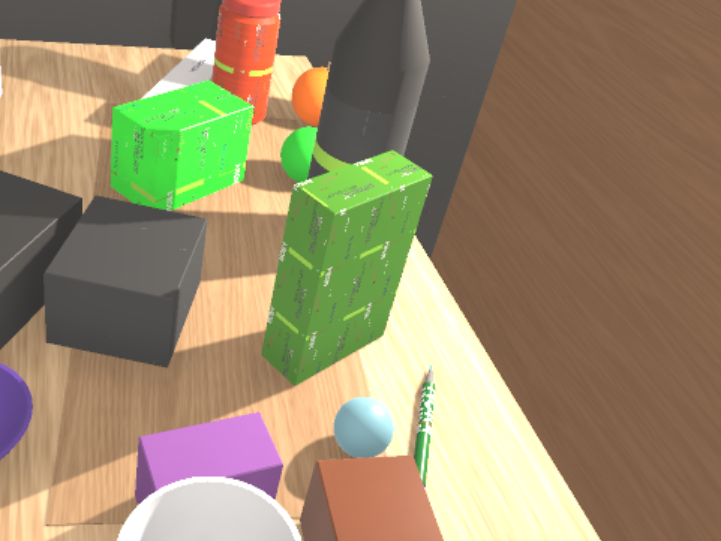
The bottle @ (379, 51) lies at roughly 56.8 cm from the camera.
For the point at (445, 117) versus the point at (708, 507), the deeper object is the point at (445, 117).
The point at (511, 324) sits 114.5 cm from the camera.
